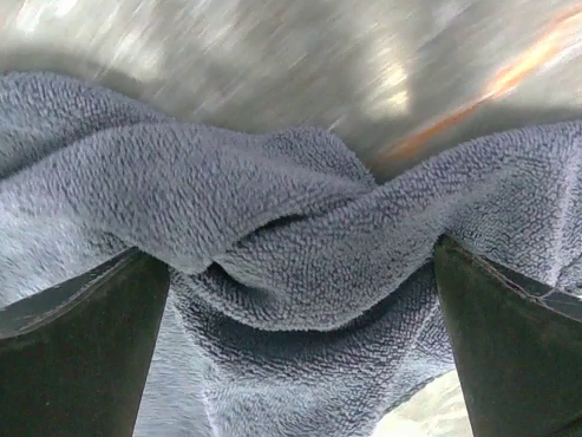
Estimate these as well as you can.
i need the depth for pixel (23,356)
About 75 mm from the camera.
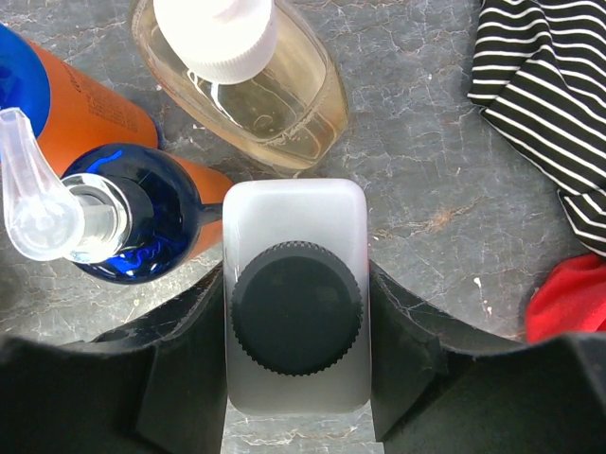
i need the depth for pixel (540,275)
About 281 mm from the camera.
